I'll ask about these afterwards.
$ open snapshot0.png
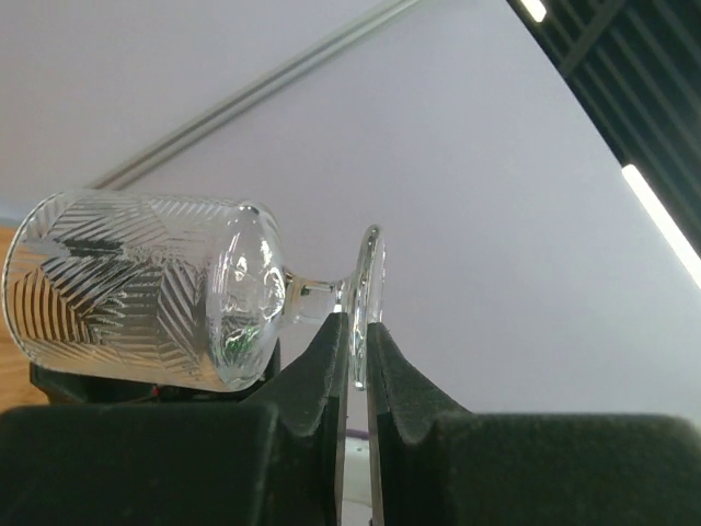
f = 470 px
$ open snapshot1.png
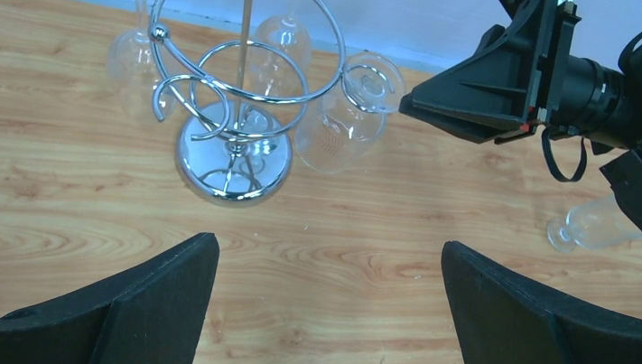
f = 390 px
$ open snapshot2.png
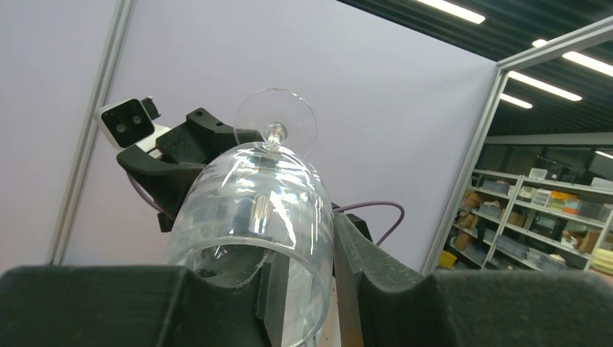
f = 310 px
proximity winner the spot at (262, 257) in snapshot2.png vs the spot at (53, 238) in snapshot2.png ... the spot at (262, 257) in snapshot2.png
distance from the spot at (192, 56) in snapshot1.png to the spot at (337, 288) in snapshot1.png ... 37.5 centimeters
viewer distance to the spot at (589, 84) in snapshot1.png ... 29.1 centimeters
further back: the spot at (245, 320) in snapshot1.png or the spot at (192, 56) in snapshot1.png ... the spot at (192, 56) in snapshot1.png
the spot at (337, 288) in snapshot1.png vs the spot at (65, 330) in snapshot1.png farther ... the spot at (337, 288) in snapshot1.png
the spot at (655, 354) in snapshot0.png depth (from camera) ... 77.5 centimeters
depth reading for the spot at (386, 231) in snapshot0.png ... 83.1 centimeters
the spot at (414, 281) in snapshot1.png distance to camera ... 51.2 centimeters
